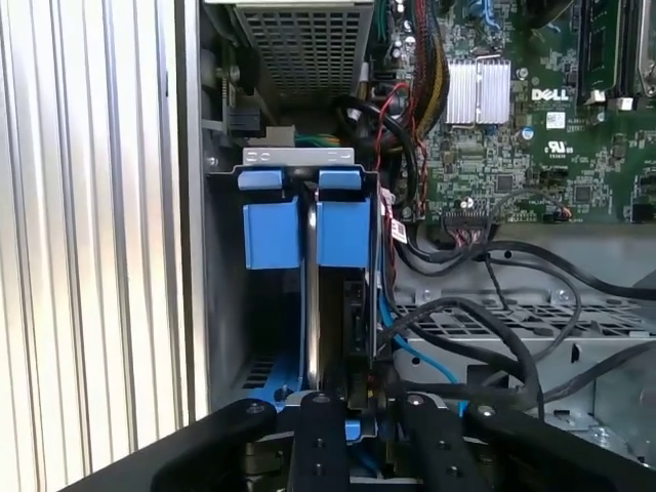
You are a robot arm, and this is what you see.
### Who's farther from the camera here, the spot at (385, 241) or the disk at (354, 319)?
the spot at (385, 241)

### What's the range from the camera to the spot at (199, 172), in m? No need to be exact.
approximately 0.15 m

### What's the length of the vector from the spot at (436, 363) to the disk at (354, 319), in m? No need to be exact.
approximately 0.07 m

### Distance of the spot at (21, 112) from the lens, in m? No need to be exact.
approximately 0.31 m

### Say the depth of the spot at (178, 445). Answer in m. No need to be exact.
approximately 0.08 m

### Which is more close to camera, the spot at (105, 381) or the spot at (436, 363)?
the spot at (436, 363)

